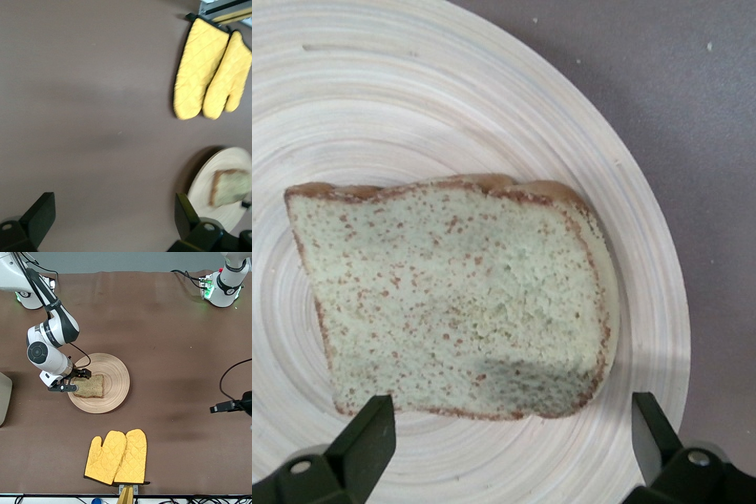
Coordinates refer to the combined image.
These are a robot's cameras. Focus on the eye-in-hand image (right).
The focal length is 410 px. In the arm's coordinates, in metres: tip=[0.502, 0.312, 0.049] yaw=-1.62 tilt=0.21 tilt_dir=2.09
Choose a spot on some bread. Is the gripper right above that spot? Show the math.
Bread: pixel (459, 299)
Going straight down, the gripper lands at: (518, 387)
Offset right in the picture ~ -0.024 m
Offset up in the picture ~ 0.039 m
Picture right, in the arm's axes = (cos(yaw), sin(yaw)) = (cos(-1.62), sin(-1.62)) = (-0.049, -0.999)
Picture up, in the arm's axes = (-sin(yaw), cos(yaw)) = (0.999, -0.049)
Move = offset right * picture right + offset up * picture up = -0.024 * (-0.049, -0.999) + 0.039 * (0.999, -0.049) = (0.040, 0.022) m
New position = tip + move = (0.502, 0.312) + (0.040, 0.022) = (0.542, 0.334) m
Length of the move = sqrt(0.040**2 + 0.022**2) = 0.046 m
Lined up (within 0.02 m)? 0.046 >= 0.02, so no
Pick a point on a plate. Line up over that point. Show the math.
Plate: pixel (412, 93)
Going straight down, the gripper lands at: (518, 387)
Offset right in the picture ~ -0.043 m
Offset up in the picture ~ 0.122 m
Picture right, in the arm's axes = (cos(yaw), sin(yaw)) = (cos(-1.62), sin(-1.62)) = (-0.049, -0.999)
Picture up, in the arm's axes = (-sin(yaw), cos(yaw)) = (0.999, -0.049)
Move = offset right * picture right + offset up * picture up = -0.043 * (-0.049, -0.999) + 0.122 * (0.999, -0.049) = (0.124, 0.037) m
New position = tip + move = (0.502, 0.312) + (0.124, 0.037) = (0.626, 0.349) m
Length of the move = sqrt(0.124**2 + 0.037**2) = 0.129 m
Lined up to begin with (within 0.02 m)? 0.129 >= 0.02, so no
